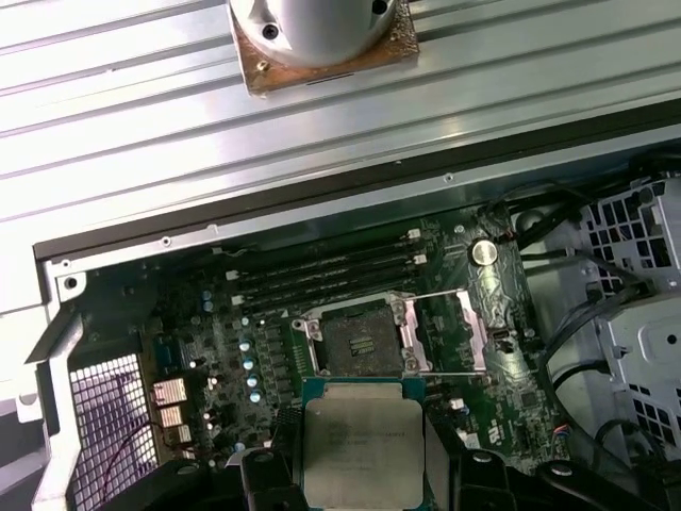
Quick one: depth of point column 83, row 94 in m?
About 0.378 meters
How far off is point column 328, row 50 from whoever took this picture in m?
About 0.351 meters
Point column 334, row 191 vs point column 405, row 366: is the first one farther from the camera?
No
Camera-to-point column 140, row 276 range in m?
About 0.279 meters
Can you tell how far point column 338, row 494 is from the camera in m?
About 0.152 meters
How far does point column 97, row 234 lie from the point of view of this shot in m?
About 0.200 meters
